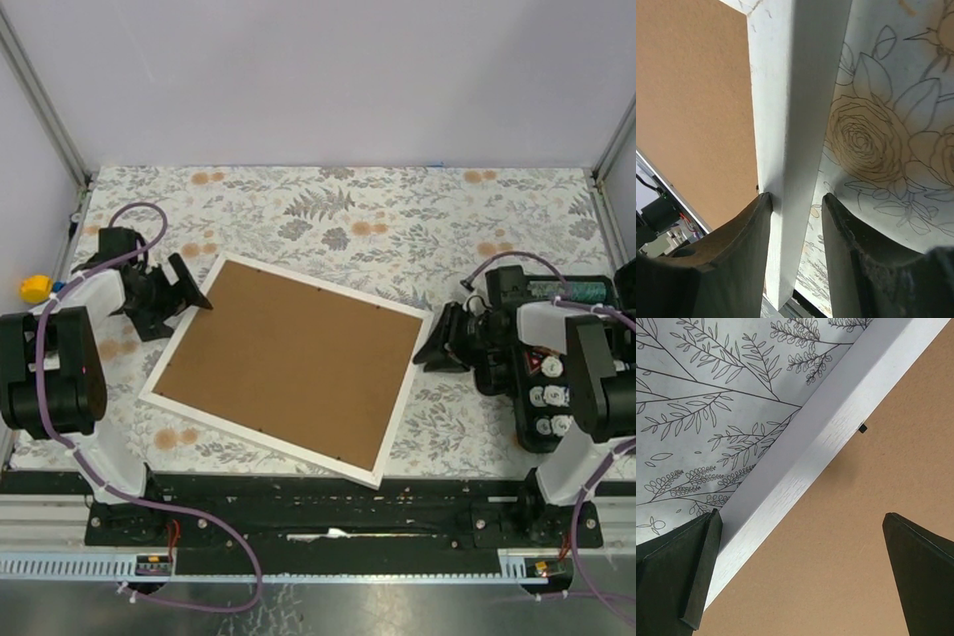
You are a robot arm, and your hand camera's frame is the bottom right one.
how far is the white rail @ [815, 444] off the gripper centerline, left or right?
It's 0.7 cm right.
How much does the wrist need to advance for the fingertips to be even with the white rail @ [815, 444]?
It's 2.3 cm.
